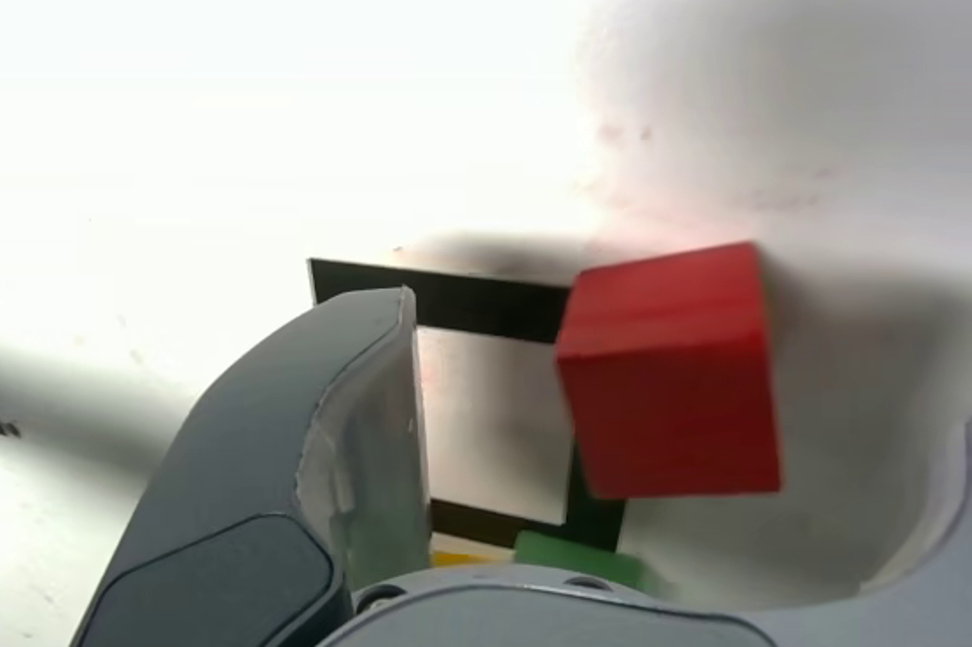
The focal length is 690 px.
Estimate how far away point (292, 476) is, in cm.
8.1
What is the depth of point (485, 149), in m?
0.162
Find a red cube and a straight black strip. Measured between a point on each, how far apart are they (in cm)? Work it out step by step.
Red cube: pixel (663, 354), depth ≈ 13.3 cm
Straight black strip: pixel (465, 305), depth ≈ 18.9 cm
Difference in the image plane ≈ 3.7 cm
Depth difference = 18.9 - 13.3 = 5.6 cm
Total distance = √(difference in the image plane² + depth difference²) = √(3.7² + 5.6²) = 6.7 cm
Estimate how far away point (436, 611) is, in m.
0.061
